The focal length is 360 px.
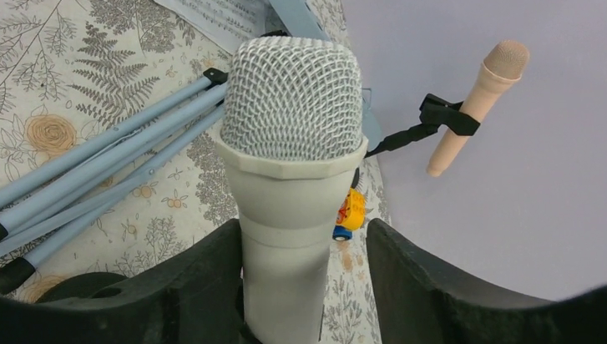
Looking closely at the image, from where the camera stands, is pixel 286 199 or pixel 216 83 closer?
pixel 286 199

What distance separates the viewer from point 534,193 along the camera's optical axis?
1.900 ft

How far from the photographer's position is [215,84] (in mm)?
462

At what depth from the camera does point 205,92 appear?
0.468m

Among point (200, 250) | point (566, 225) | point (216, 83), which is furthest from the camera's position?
point (566, 225)

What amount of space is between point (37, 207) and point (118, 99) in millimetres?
158

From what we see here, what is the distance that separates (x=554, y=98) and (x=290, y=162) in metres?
0.624

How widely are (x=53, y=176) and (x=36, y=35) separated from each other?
0.144m

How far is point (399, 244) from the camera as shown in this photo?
0.355ft

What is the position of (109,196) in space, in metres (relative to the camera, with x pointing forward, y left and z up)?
(0.332, 0.178, -0.023)

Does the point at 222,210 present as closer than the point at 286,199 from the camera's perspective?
No

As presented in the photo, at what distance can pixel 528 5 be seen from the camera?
593 mm

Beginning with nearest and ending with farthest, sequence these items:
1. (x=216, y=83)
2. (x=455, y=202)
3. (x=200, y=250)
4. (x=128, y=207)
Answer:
(x=200, y=250)
(x=128, y=207)
(x=216, y=83)
(x=455, y=202)

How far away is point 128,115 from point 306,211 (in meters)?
0.347

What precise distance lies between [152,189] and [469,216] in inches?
21.00

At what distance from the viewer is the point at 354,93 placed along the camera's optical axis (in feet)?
0.358

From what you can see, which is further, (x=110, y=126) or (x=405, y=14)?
(x=405, y=14)

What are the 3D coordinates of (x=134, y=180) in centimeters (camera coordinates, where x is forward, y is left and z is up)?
(35.3, 16.6, -0.9)

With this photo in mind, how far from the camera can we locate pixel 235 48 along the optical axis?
0.543 m

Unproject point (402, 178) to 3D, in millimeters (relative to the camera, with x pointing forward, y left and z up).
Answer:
(737, -202, -13)

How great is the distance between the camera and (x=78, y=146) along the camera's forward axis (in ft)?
1.094

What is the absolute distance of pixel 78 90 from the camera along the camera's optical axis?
36.0cm

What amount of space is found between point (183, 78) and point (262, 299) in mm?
392
